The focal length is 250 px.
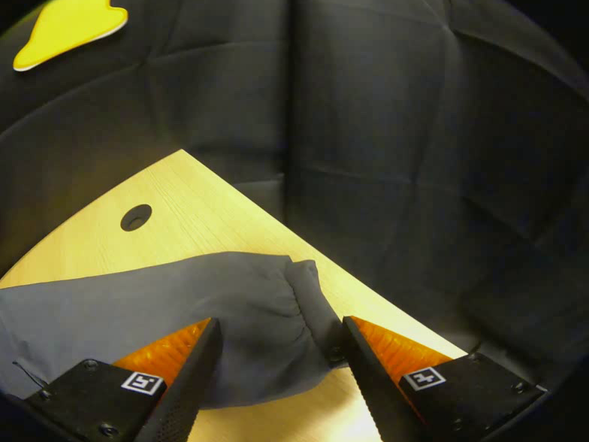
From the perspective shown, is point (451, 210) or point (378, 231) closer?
point (451, 210)

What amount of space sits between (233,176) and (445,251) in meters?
0.508

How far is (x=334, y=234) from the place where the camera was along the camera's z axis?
55.2 cm

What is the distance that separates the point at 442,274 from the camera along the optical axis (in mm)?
499

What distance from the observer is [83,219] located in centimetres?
25.1

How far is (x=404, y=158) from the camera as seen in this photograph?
1.273 feet

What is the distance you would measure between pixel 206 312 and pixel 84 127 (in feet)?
1.061

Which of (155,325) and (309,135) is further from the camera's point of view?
(309,135)

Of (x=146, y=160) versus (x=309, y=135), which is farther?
(x=309, y=135)

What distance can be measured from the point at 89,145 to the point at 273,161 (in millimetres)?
364

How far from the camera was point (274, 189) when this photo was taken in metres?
0.548

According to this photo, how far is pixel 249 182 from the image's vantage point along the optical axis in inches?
20.51

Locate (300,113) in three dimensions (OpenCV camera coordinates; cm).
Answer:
(1.3, -22.3, 40.5)

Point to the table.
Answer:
(187, 207)

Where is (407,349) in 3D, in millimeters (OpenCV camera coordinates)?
(55, 69, 91)

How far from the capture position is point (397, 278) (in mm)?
561

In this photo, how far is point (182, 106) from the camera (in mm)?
320

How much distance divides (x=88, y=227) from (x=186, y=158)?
19.1cm
